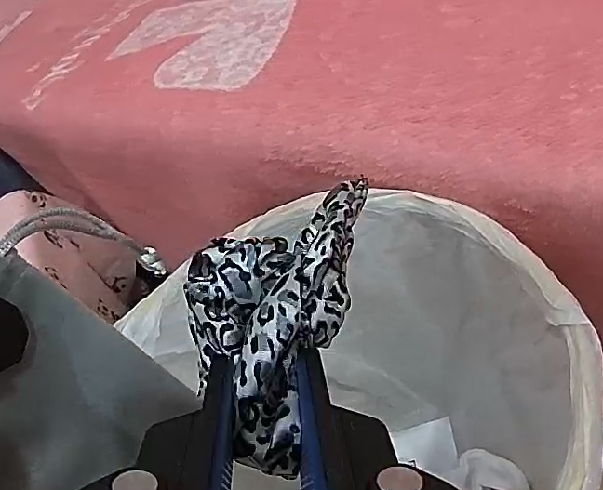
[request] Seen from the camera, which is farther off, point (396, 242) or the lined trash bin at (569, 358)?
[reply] Point (396, 242) sits farther back.
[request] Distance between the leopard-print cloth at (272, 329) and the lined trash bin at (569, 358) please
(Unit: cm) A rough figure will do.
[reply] Approximately 15 centimetres.
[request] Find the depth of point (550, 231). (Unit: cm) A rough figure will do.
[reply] 24 centimetres, roughly.
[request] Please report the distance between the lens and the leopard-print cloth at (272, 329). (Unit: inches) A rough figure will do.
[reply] 4 inches, roughly.
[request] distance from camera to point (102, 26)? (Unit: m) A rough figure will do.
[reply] The depth is 0.58 metres.
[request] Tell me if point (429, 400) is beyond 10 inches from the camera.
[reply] yes
